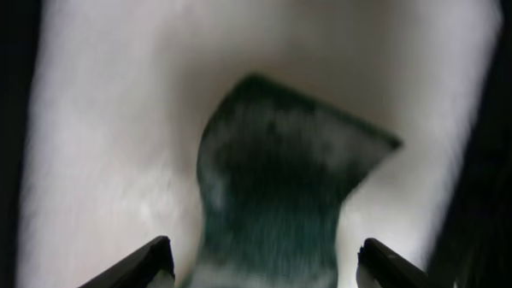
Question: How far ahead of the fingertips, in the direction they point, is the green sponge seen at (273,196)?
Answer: about 0.023 meters

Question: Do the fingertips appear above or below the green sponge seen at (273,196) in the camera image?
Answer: below

